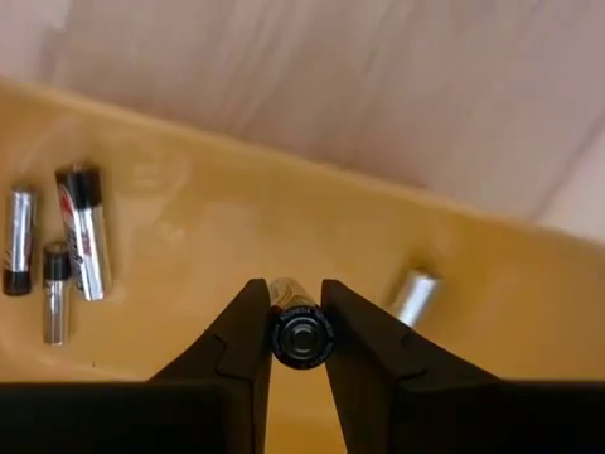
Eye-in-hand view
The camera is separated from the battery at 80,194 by 15 cm.
